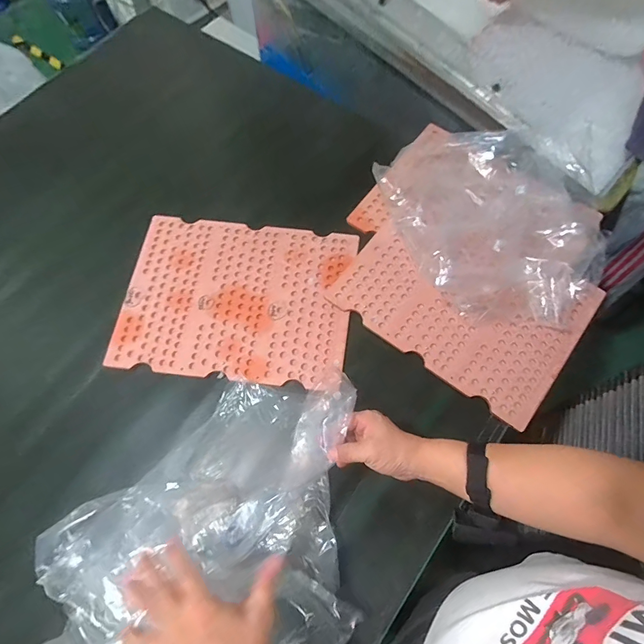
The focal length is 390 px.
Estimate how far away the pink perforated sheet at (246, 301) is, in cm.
67.2
